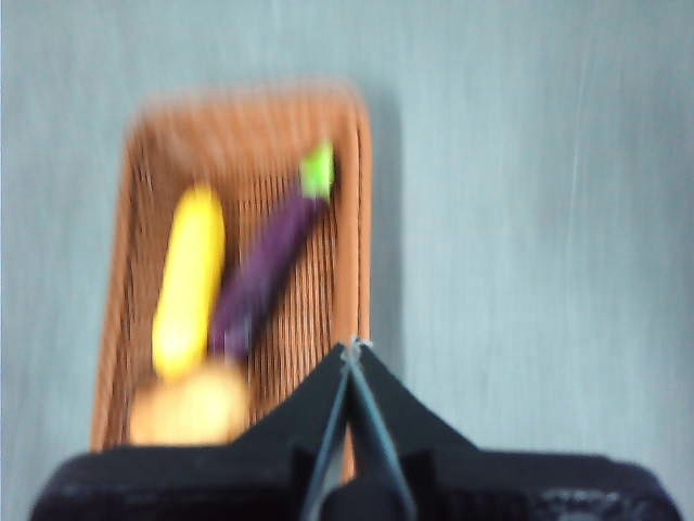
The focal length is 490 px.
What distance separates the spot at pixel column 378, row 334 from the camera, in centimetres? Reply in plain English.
Depth: 38.2 cm.
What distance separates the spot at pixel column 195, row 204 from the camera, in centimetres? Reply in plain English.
Depth: 37.8 cm.
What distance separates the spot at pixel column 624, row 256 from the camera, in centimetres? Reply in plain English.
Depth: 36.8 cm.
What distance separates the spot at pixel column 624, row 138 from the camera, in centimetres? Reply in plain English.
Depth: 38.7 cm.
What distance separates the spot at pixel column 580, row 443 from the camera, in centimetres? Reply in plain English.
Depth: 34.6 cm.
